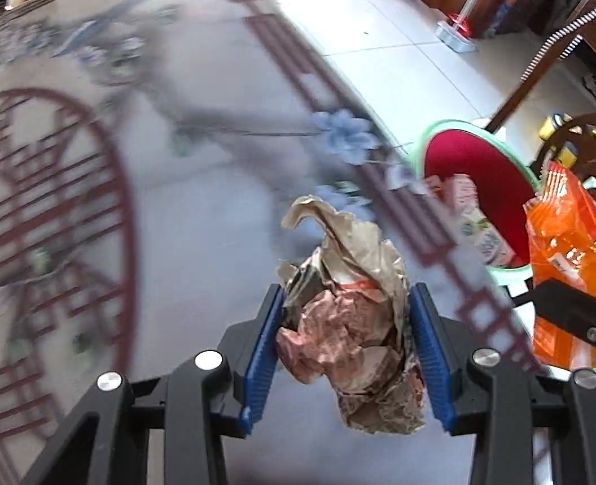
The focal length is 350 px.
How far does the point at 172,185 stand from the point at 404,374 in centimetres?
22.5

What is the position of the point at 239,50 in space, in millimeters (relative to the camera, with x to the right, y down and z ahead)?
(-71, -205, 334)

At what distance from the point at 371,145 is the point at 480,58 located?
2047 mm

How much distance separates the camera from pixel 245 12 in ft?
1.20

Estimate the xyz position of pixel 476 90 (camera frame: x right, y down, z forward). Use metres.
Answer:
(0.946, -0.811, 1.564)

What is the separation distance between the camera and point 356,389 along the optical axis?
9.4 cm

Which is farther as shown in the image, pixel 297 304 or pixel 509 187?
pixel 509 187

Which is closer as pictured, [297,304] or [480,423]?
[480,423]

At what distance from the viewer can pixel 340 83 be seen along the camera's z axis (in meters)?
0.33

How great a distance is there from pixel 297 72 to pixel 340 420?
32.1cm

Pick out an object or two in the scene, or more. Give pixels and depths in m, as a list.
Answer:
- patterned worktop [69, 189]: 0.246 m
- crumpled brown-and-red paper wrapper [352, 336]: 0.092 m

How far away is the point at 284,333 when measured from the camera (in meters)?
0.10

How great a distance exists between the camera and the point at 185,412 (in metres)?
0.06

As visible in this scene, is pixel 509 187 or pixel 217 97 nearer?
pixel 217 97

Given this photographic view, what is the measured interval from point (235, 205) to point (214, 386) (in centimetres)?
20.1

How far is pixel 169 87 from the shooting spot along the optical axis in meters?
0.30

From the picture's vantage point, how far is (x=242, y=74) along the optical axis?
1.046 feet

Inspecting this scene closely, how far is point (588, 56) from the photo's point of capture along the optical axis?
6.399 feet
